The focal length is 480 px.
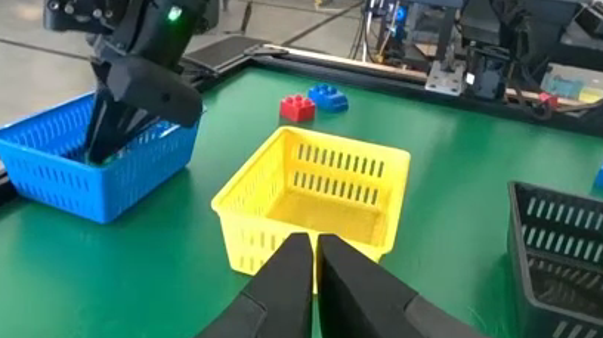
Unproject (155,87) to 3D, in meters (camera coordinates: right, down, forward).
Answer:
(-0.103, -0.057, 0.332)

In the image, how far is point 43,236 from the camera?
37.0 centimetres

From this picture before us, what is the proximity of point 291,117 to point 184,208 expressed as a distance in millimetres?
229

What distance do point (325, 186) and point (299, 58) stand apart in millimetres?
398

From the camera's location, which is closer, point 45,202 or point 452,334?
point 452,334

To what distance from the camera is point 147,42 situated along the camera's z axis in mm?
322

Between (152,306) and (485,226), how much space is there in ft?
1.013

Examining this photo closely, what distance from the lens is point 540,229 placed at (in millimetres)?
423

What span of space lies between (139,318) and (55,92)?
2320 mm

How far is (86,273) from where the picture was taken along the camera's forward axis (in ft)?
1.121

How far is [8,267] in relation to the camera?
338mm

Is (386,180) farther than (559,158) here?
No

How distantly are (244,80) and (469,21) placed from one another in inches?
12.66

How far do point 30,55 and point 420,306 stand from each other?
309.0cm

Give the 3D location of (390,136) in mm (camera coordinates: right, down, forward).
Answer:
(109, -40, 598)

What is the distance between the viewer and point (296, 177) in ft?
1.496

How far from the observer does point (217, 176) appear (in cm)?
47.1

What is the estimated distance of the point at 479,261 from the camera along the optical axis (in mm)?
412

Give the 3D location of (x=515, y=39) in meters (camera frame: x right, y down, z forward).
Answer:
(0.294, -0.180, 0.680)

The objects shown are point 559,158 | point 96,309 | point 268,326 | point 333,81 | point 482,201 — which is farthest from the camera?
point 333,81

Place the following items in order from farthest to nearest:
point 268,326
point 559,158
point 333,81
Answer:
point 333,81 → point 559,158 → point 268,326

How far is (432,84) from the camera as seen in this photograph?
0.736 m

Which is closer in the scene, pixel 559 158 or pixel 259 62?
pixel 559 158
